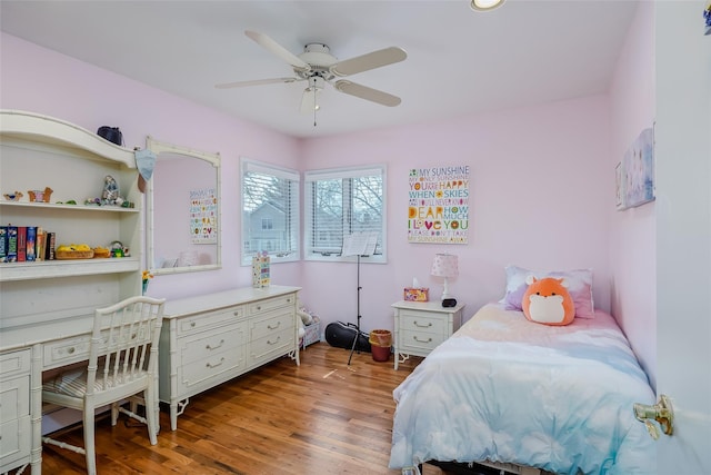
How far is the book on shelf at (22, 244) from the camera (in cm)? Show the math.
Edge pixels: (22, 226), (21, 261)
Physical size ≈ 20.3 cm
Size in pixels = √((22 − 21)² + (261 − 226)²) = 35 px
Focal length ≈ 360 px
Distance from the camera = focal length × physical size / size in pixels = 360 × 20.3 / 35 = 208.8 cm
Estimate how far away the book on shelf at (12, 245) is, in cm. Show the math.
Edge pixels: (12, 225), (11, 261)
Physical size ≈ 20.3 cm
Size in pixels = √((12 − 11)² + (261 − 225)²) = 36 px
Distance from the camera = focal length × physical size / size in pixels = 360 × 20.3 / 36 = 203.0 cm
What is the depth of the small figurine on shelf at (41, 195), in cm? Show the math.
Edge pixels: (28, 196), (53, 191)
Physical size ≈ 15.6 cm
Size in pixels = √((53 − 28)² + (196 − 191)²) = 25 px
Distance from the camera = focal length × physical size / size in pixels = 360 × 15.6 / 25 = 224.6 cm
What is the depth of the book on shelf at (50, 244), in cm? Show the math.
Edge pixels: (51, 232), (49, 260)
Physical size ≈ 17.2 cm
Size in pixels = √((51 − 49)² + (260 − 232)²) = 28 px
Distance from the camera = focal length × physical size / size in pixels = 360 × 17.2 / 28 = 221.1 cm
